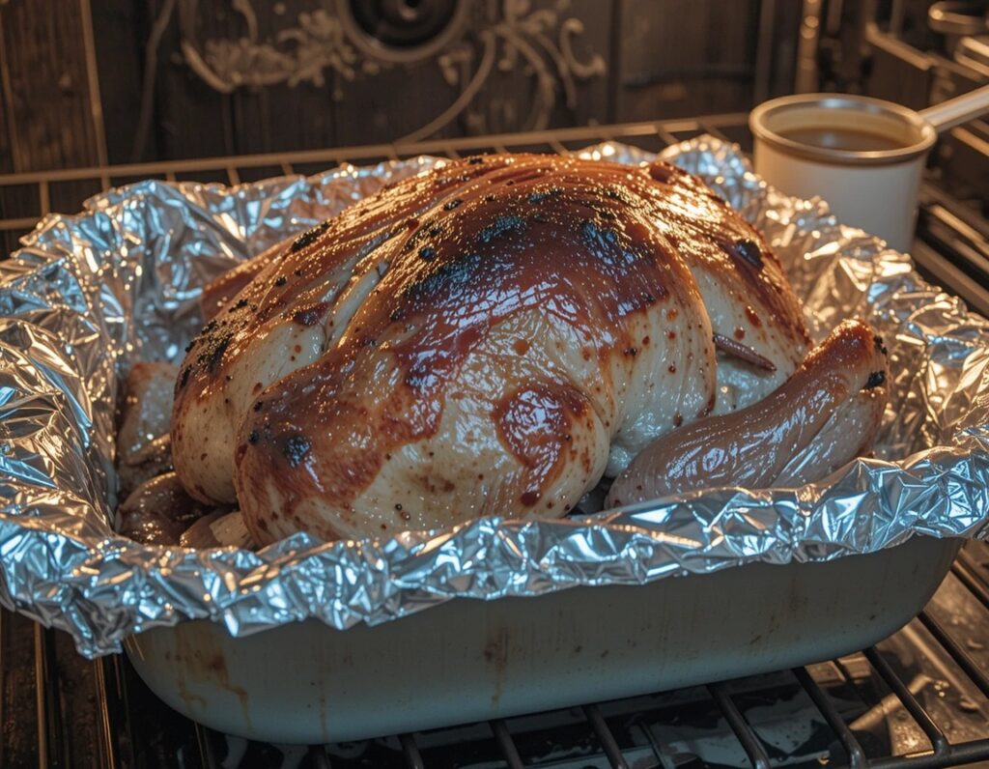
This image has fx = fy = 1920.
When the roasted turkey breast at column 479, row 349 and the white ceramic cup at column 848, row 170 are compared by camera distance, the farther is the white ceramic cup.
The camera sees the point at column 297, row 396 at a depth of 80.5 centimetres.
Looking through the camera, the point at column 195, row 577 is about 74.1 centimetres away.
The point at column 222, row 231 sits 109.6 centimetres from the camera.
A straight line from the white ceramic cup at column 848, row 170 to the roasted turkey breast at column 479, row 349 would be 36.3 centimetres long.
